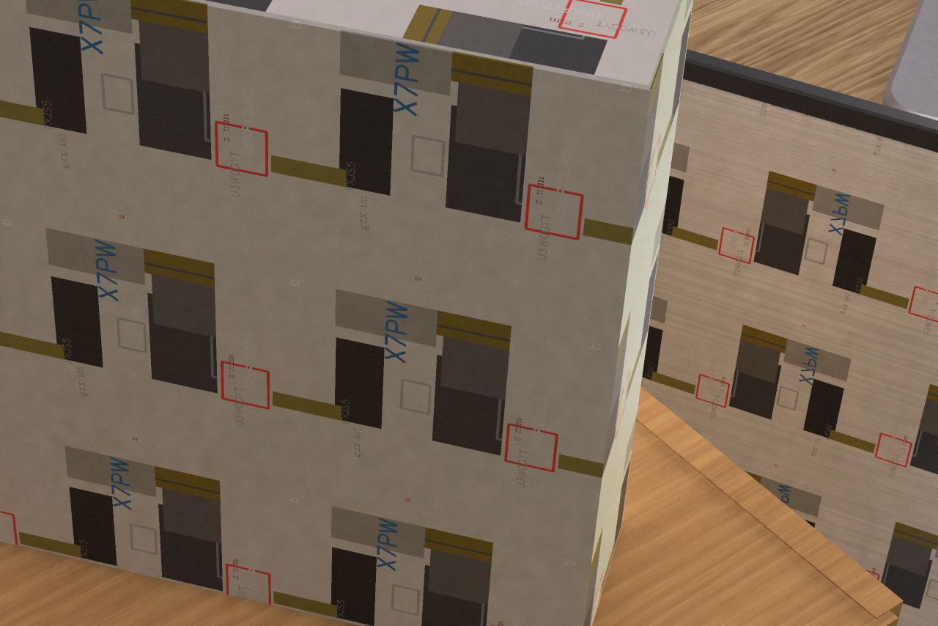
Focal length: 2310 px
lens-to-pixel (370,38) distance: 0.53 m.
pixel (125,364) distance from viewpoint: 0.62 m.
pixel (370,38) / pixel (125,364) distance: 0.14 m.
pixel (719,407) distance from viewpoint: 0.98 m.
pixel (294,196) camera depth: 0.57 m.
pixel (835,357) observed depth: 0.94 m.
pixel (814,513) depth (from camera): 1.00 m.
